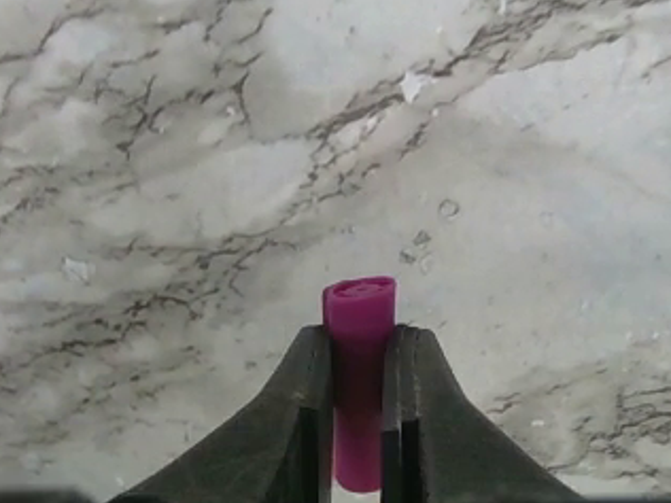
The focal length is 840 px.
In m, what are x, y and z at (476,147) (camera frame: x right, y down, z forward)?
(0.041, -0.030, 0.239)

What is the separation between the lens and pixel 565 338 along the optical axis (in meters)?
0.240

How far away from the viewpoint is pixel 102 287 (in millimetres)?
273

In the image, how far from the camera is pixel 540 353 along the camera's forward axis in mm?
242

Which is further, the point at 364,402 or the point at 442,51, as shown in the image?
the point at 442,51

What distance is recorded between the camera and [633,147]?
22.8 cm

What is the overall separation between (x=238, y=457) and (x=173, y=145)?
0.185 metres

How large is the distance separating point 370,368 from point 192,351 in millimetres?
137

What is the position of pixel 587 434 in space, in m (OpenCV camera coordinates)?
(0.074, 0.054, 0.242)

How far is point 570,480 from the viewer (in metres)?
0.245

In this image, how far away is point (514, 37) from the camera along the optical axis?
0.763 ft

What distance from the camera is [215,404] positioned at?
26.9 centimetres

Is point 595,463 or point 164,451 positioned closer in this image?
point 595,463

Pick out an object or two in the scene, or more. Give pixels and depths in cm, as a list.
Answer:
- magenta cap [359, 300]: 13.9 cm

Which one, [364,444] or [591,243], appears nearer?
[364,444]

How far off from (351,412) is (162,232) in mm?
138

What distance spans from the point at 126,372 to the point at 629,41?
18.4cm

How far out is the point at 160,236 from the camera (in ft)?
0.874
